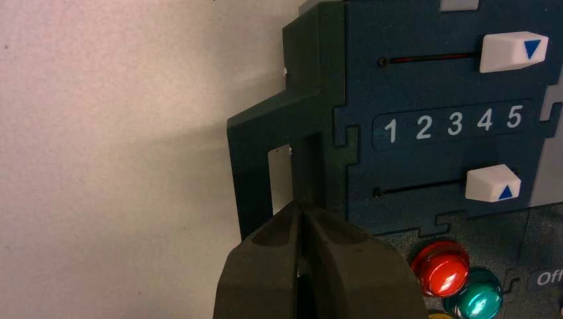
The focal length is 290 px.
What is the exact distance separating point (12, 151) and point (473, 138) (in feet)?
0.922

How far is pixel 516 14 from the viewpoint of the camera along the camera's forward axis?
131 mm

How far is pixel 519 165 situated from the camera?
0.157 meters

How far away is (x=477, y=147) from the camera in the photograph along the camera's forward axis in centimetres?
14.9

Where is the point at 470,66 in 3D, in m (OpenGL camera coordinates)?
(0.090, 0.044, -0.135)

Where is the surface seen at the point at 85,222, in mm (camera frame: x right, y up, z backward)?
(-144, -46, -210)

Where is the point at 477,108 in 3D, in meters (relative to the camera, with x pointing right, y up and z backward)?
(0.098, 0.026, -0.142)

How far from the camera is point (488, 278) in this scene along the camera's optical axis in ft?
0.569

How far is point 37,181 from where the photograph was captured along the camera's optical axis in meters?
0.197

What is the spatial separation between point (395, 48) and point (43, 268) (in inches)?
10.96

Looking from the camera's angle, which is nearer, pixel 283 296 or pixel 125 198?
pixel 283 296

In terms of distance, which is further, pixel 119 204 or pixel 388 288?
pixel 119 204

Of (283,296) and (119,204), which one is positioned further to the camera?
(119,204)

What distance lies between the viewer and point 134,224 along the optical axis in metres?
0.217

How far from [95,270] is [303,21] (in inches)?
9.18

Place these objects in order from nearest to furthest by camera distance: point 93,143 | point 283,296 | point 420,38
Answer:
point 283,296
point 420,38
point 93,143

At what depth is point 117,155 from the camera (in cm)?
20.1

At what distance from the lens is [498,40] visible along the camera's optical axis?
123 millimetres

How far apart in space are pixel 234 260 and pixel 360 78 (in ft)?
0.312

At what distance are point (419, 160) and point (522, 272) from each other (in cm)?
11.6

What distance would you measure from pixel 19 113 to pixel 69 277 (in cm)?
12.6

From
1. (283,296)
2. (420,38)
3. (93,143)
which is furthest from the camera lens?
(93,143)

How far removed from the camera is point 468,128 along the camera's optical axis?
0.475ft
